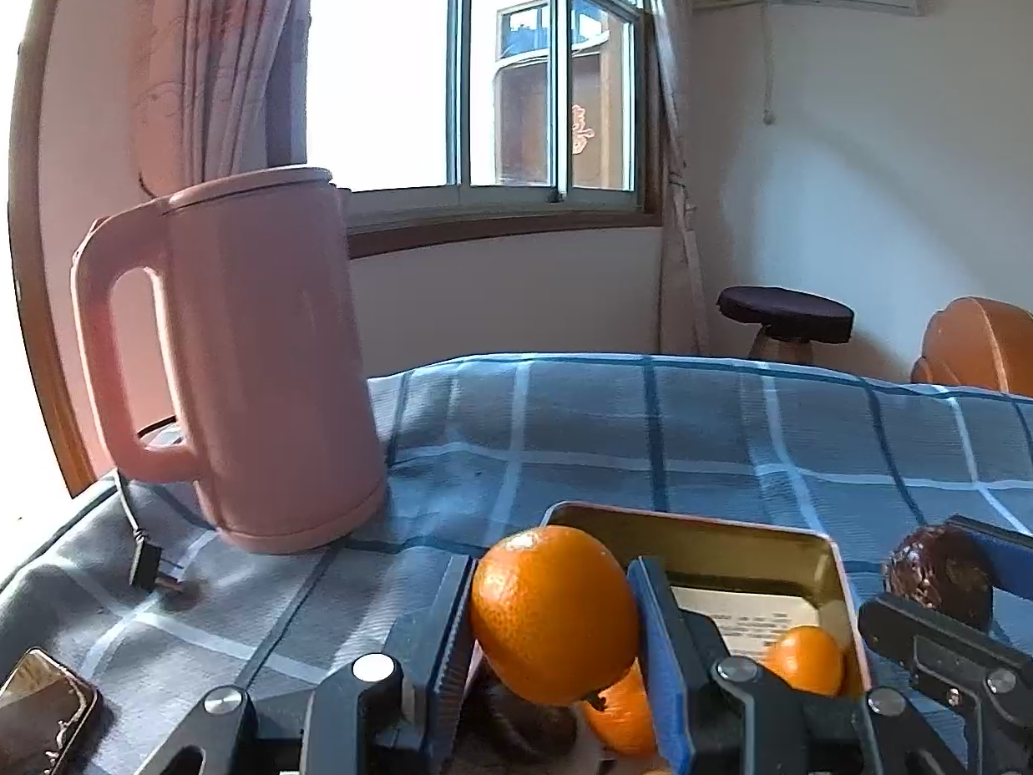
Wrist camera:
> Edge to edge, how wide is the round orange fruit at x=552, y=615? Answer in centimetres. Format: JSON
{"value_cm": 3.3}
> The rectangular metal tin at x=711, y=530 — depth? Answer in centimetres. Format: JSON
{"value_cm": 25.1}
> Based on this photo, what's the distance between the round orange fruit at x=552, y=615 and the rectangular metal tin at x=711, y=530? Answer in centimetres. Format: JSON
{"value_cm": 17.9}
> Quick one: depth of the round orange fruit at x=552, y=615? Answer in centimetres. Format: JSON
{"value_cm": 9.4}
